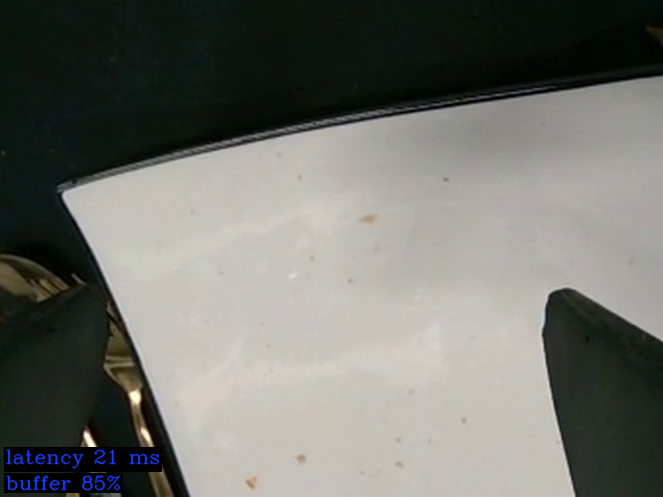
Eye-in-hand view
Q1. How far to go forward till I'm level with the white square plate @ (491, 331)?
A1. Roughly 3.9 centimetres.

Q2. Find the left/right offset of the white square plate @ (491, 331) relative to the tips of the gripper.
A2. Roughly 4.8 centimetres to the right for the white square plate @ (491, 331).

